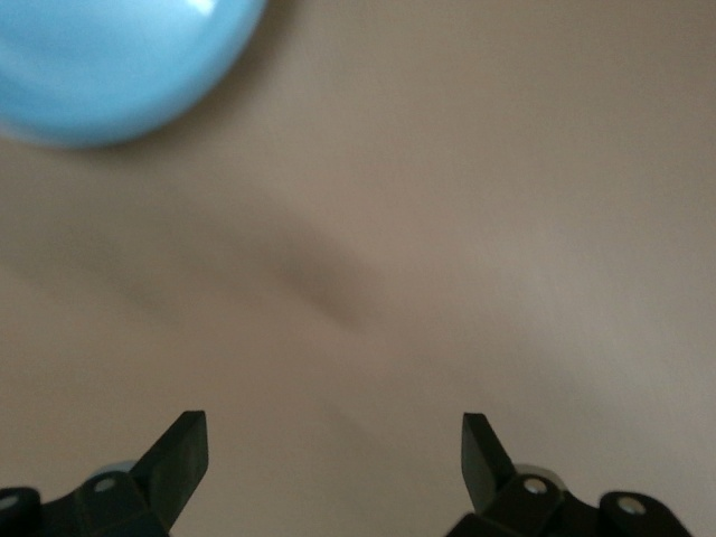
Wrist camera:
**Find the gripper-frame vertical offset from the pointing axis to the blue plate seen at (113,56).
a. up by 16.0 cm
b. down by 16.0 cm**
a

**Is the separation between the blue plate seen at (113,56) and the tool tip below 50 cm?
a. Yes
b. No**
a

